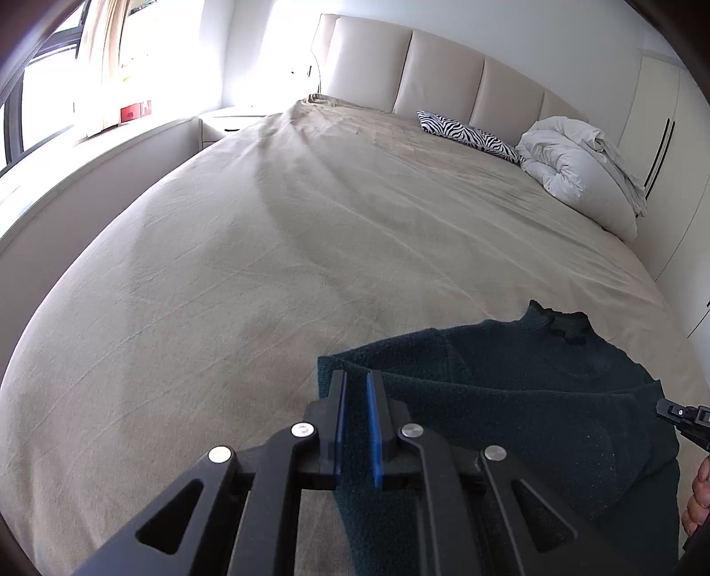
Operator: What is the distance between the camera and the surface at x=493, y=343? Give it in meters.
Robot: Estimated at 0.211 m.
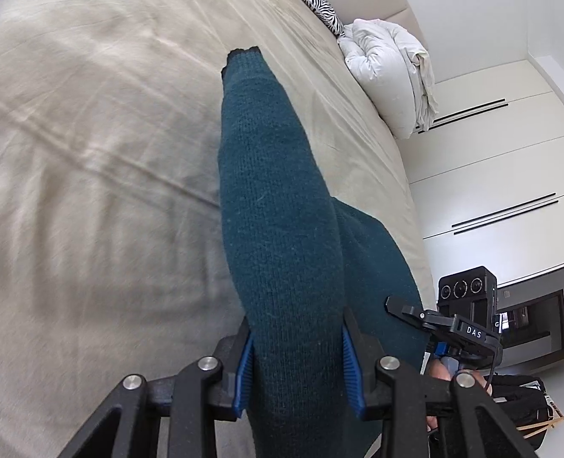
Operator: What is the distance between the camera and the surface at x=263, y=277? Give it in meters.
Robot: Estimated at 0.110 m.
